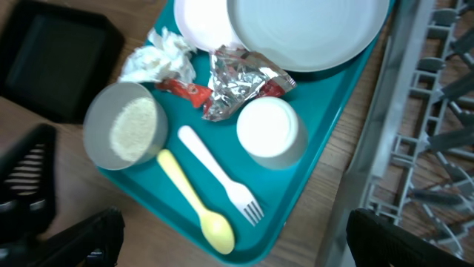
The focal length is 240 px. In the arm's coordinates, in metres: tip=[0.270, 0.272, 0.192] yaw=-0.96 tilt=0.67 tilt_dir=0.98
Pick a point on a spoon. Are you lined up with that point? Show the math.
Spoon: pixel (216, 228)
Going straight down, the gripper lands at: (282, 192)
Offset right in the picture ≈ -0.080 m
Offset up in the picture ≈ -0.044 m
Picture right, in the arm's axes = (cos(yaw), sin(yaw)) = (cos(-0.96), sin(-0.96)) = (0.574, -0.819)
Picture up, in the arm's axes = (-sin(yaw), cos(yaw)) = (0.819, 0.574)
Move = offset right × picture right + offset up × picture up = -0.080 × (0.574, -0.819) + (-0.044) × (0.819, 0.574) = (-0.082, 0.040) m
Target = tip + move = (0.270, 0.272) + (-0.082, 0.040) = (0.188, 0.312) m
Distance to move = √((-0.082)² + 0.040²) = 0.091 m
Lined up (within 0.02 m)? 0.091 ≥ 0.02, so no
